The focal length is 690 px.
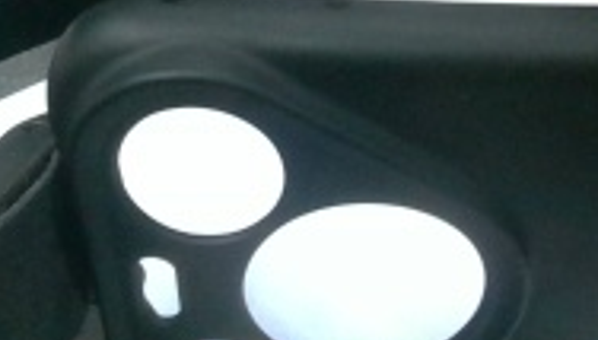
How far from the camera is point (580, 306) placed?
87 millimetres

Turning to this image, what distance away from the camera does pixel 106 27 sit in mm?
73

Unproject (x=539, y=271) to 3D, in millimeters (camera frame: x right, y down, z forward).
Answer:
(29, 12, 84)

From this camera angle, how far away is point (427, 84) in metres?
0.07

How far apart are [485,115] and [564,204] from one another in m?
0.01

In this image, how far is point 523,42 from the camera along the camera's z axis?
2.76 inches

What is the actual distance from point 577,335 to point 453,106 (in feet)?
0.13

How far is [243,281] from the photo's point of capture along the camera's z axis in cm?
8.8

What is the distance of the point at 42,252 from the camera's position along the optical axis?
0.256 ft

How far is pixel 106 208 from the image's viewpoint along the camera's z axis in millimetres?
81

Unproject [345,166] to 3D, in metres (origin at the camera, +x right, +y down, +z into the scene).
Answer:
(0.005, 0.000, 0.074)

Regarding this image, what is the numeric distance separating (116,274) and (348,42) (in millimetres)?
42

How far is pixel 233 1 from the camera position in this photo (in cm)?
7.4

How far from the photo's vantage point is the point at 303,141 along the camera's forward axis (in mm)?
72

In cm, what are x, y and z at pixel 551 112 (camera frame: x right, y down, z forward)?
(2.7, -0.6, 7.2)
